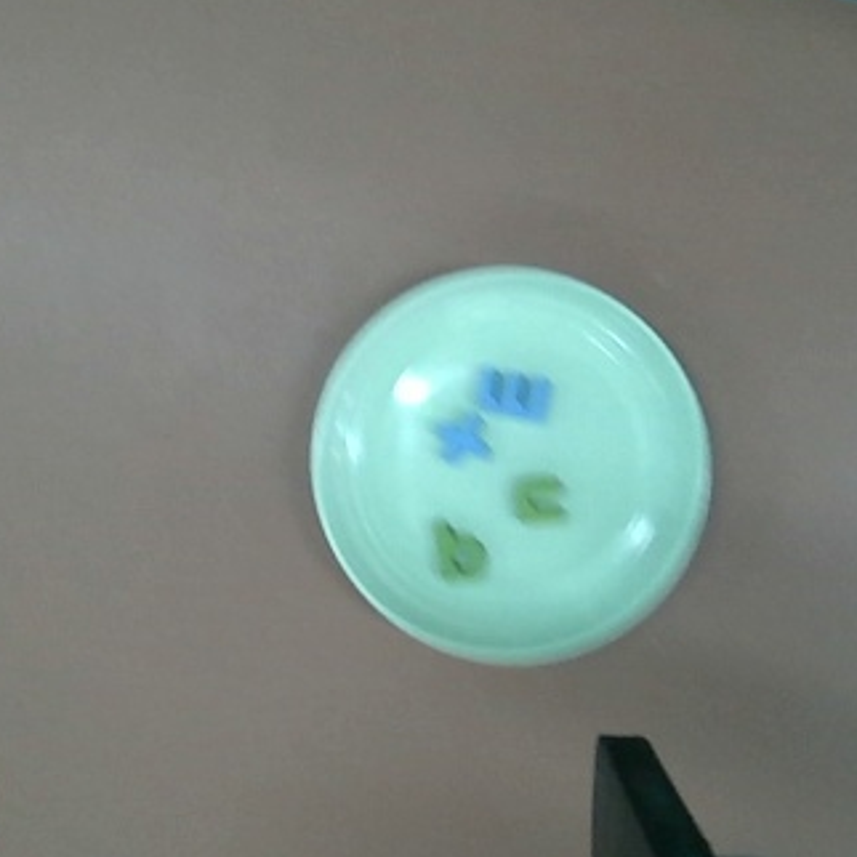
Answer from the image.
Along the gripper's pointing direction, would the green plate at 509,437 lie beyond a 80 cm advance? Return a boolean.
false
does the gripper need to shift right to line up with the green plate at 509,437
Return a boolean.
true
